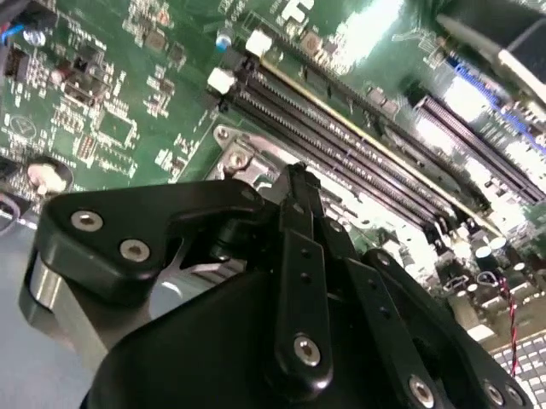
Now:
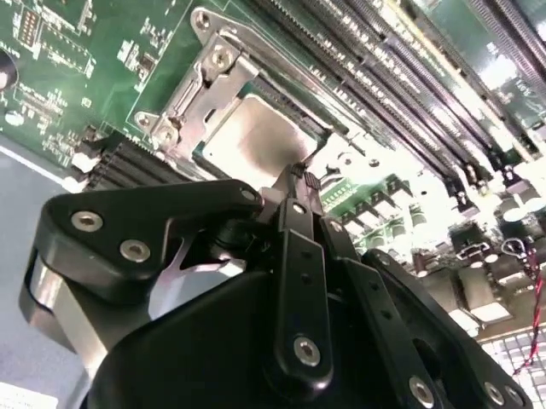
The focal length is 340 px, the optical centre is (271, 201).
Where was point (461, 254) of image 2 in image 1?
[447, 286]
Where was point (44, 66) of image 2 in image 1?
[95, 172]
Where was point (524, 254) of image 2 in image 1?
[496, 283]
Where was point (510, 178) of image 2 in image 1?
[473, 226]
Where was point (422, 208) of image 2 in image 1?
[410, 251]
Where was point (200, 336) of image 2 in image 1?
on the gripper
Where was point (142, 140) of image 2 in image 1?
hidden
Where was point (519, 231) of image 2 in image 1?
[490, 264]
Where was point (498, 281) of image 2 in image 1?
[481, 305]
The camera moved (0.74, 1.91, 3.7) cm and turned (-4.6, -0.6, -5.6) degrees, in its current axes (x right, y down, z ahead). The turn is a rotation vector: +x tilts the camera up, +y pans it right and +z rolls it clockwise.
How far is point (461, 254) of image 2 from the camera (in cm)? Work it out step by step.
In image 1: (447, 286)
Lens distortion: small
Without the rotation = (447, 286) rotated by (4.6, 0.6, 5.6) degrees = (440, 275)
Parallax in x = 440 − 461 = -21 px
Pixels from centre = 440 − 271 = 169 px
Depth = (focal length × move right − pixels from centre × move ahead) / parallax = (340 × 0.74 − 169 × 3.7) / (-21) = (251.6 − 625.3) / (-21) = -373.7 / (-21) = 17.8 cm
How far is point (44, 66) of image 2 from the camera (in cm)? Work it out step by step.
In image 1: (95, 172)
Lens distortion: small
Without the rotation = (95, 172) rotated by (4.6, 0.6, 5.6) degrees = (102, 127)
Parallax in y = 127 − 66 = 61 px
Pixels from centre = 127 − 201 = -74 px
Depth = (focal length × move down − pixels from centre × move ahead) / parallax = (340 × 1.91 − (-74) × 3.7) / 61 = (649.4 − (-273.8)) / 61 = 923.2 / 61 = 15.1 cm
